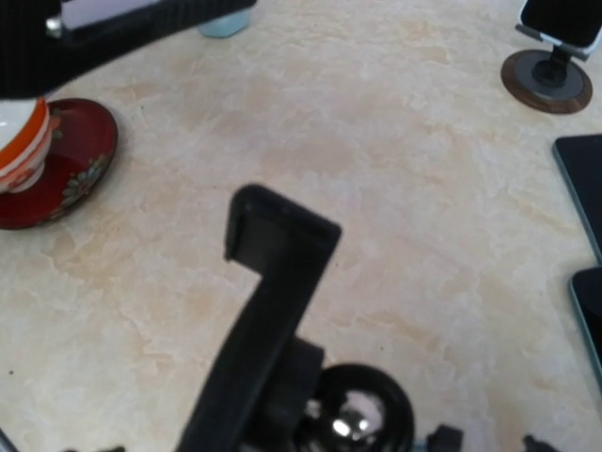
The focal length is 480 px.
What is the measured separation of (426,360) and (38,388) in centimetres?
27.9

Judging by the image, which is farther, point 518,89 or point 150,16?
point 518,89

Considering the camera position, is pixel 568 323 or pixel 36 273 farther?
pixel 36 273

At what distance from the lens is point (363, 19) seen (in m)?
0.513

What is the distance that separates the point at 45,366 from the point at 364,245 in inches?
10.13

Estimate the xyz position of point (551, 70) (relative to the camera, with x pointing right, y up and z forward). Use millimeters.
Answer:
(251, 154, 427)

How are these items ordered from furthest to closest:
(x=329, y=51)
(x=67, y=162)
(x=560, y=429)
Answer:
(x=329, y=51) → (x=67, y=162) → (x=560, y=429)

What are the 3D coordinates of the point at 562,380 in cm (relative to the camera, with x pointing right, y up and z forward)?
(17.7, -10.3, 28.8)

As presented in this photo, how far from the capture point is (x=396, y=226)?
364mm

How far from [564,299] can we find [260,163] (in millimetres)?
266

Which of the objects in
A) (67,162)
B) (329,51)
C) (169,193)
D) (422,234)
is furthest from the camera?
(329,51)

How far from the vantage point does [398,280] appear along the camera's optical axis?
1.117ft

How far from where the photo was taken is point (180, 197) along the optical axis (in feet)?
1.311

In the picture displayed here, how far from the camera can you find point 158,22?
0.129 meters

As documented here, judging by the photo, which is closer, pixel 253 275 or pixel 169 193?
pixel 253 275

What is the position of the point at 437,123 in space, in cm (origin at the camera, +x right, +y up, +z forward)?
(12.7, 9.2, 41.8)

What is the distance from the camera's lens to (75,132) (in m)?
0.445

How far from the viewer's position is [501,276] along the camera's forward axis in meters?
0.333

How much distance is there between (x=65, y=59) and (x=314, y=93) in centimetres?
35.6

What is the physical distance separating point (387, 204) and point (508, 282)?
0.362 feet

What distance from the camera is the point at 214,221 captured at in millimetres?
382

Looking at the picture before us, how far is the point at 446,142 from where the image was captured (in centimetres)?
40.5

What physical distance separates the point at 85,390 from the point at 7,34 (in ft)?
0.919
